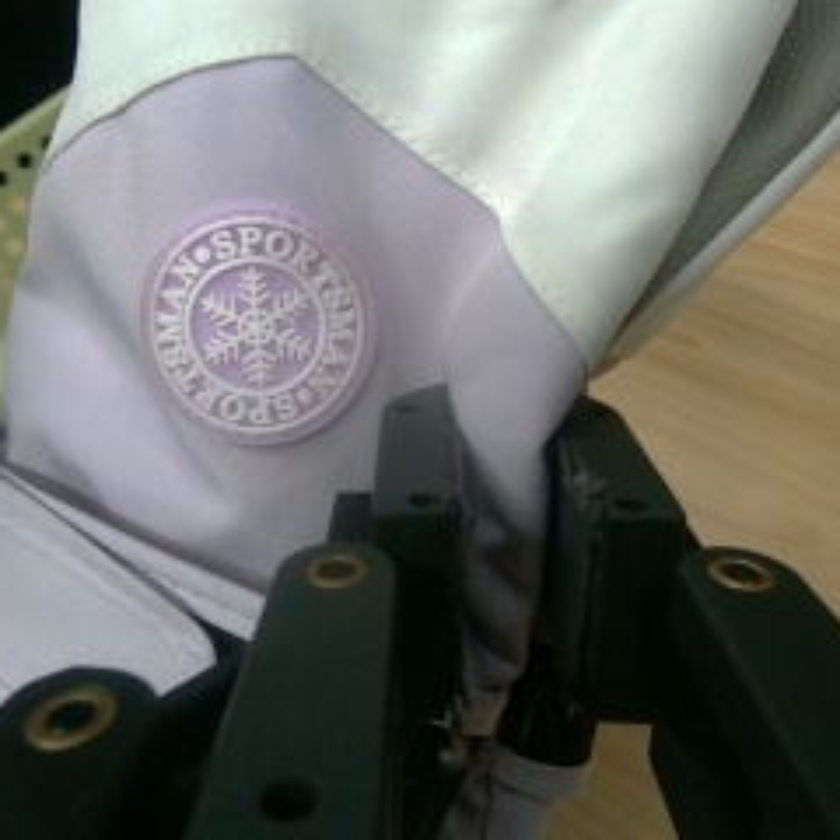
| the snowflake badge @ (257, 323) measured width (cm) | 2.8 |
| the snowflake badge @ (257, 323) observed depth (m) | 0.099 |
